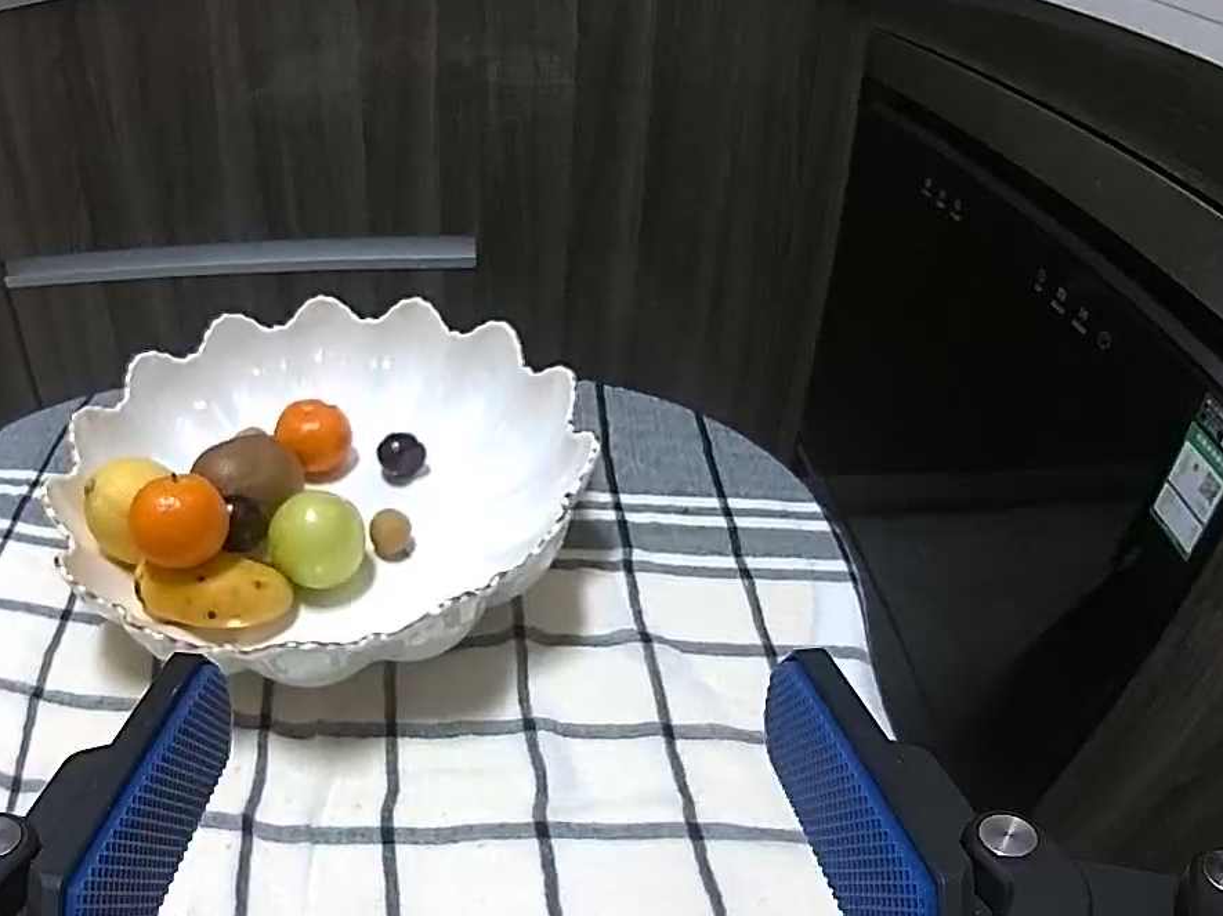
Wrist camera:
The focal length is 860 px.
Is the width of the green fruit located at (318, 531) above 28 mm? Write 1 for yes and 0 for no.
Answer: 1
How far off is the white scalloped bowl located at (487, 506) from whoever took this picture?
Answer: 472 mm
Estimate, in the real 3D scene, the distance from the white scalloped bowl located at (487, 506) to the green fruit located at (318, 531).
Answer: 107 mm
